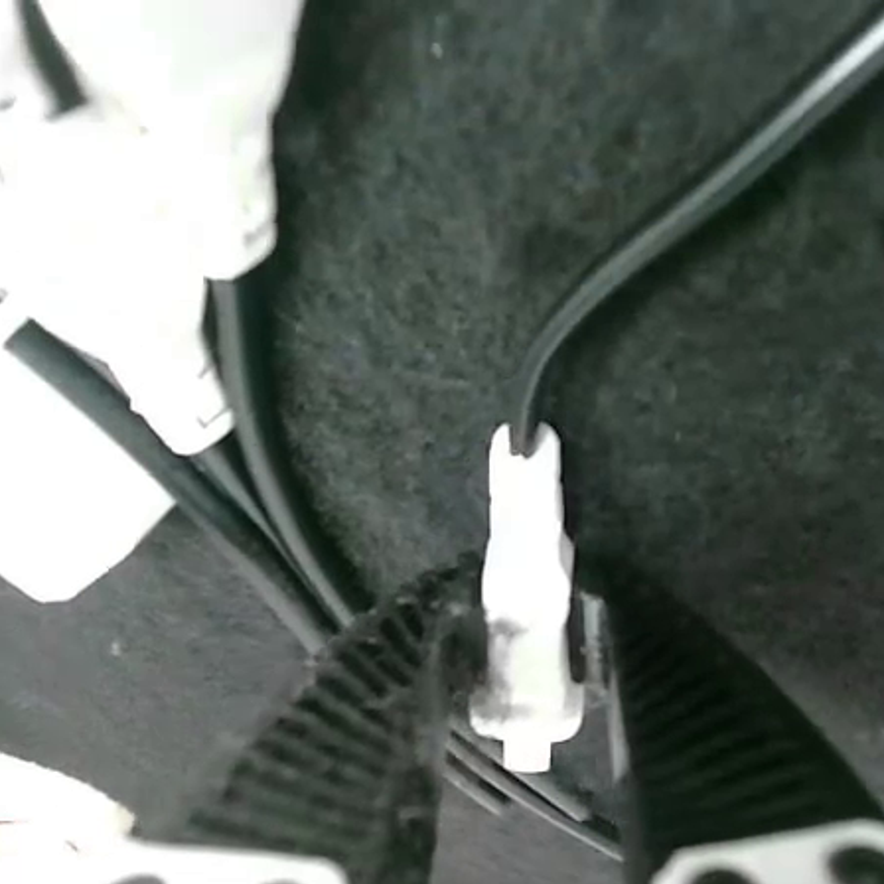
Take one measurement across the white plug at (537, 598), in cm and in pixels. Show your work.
Real size ≈ 1.1 cm
Opposite edges: (482, 598), (571, 598)
Size in the image = 571 − 482 = 89 px
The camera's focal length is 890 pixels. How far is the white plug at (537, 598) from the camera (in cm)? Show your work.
Distance from the camera = focal length × real size ÷ size in the image = 890 × 1.1 ÷ 89 = 11.0 cm
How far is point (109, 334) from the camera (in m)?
0.096
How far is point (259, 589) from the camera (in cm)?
13.5
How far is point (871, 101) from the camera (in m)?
0.072
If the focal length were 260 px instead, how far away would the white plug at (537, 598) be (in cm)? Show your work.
Distance from the camera = focal length × real size ÷ size in the image = 260 × 1.1 ÷ 89 = 3.2 cm
